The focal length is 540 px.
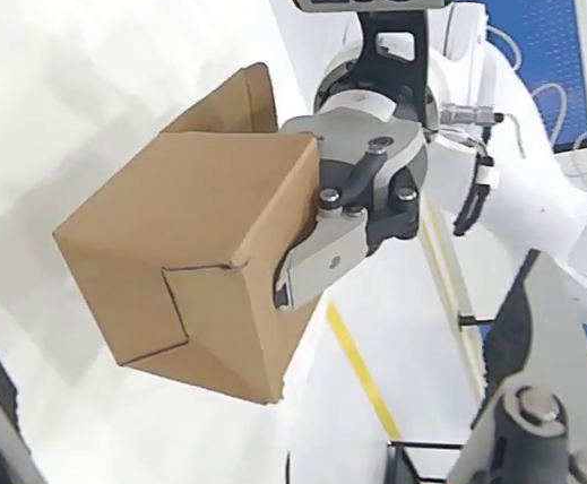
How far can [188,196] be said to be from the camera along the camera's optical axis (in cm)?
20.3

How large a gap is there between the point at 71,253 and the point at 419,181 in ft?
0.540

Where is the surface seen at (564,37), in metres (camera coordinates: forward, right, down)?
(2.778, 1.364, -1.026)

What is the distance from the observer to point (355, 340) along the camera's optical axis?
2.361 m

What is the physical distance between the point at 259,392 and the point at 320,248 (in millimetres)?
63

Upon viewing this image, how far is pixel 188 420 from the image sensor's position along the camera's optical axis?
1.258ft

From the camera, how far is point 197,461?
38.8 centimetres

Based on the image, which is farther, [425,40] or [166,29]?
[166,29]

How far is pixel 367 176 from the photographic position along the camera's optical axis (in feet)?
0.757

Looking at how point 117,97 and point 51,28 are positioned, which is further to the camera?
point 117,97

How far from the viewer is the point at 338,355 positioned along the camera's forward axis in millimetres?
2175

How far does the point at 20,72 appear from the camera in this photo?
10.92 inches

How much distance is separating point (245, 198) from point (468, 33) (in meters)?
0.226

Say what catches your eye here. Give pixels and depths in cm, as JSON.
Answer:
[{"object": "carton", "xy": [188, 238], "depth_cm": 18.4}]

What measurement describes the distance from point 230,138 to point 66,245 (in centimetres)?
8.2

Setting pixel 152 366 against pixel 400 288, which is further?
pixel 400 288

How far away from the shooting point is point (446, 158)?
1.098 feet

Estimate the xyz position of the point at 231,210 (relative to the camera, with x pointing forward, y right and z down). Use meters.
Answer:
(0.192, -0.022, -0.011)
